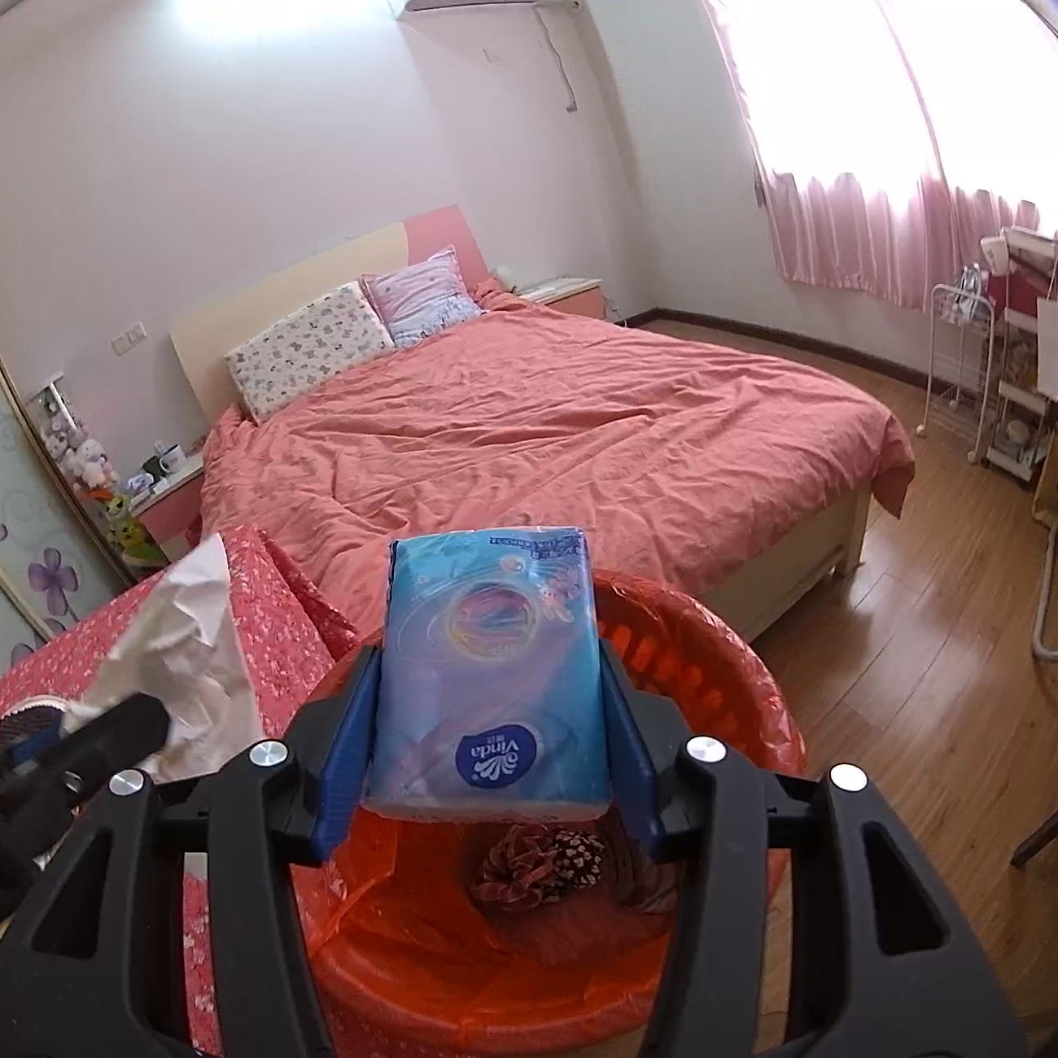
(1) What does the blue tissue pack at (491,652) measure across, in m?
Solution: 0.046
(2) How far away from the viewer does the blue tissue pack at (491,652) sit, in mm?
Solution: 102
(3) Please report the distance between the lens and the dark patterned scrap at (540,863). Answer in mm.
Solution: 344
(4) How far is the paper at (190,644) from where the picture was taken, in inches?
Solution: 4.7
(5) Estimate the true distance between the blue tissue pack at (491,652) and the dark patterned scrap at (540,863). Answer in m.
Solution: 0.348
